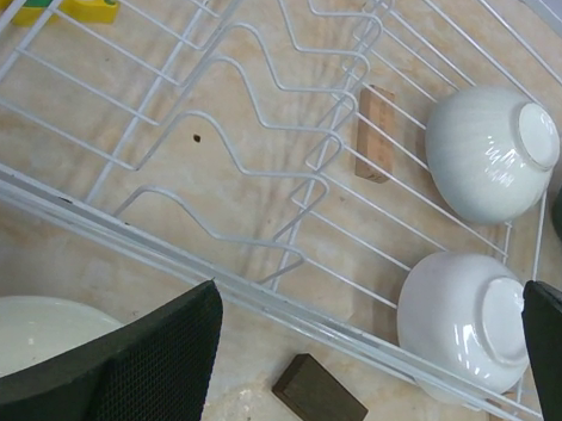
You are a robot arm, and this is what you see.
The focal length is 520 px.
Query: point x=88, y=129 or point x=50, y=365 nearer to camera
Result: Point x=50, y=365
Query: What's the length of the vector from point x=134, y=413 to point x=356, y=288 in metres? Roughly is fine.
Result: 0.28m
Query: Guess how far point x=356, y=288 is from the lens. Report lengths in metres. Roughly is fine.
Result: 0.37m
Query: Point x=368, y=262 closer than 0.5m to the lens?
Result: Yes
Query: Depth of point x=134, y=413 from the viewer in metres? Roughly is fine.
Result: 0.10m
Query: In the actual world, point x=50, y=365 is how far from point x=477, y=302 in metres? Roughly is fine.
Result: 0.28m
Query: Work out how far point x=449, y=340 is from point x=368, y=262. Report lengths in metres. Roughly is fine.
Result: 0.09m
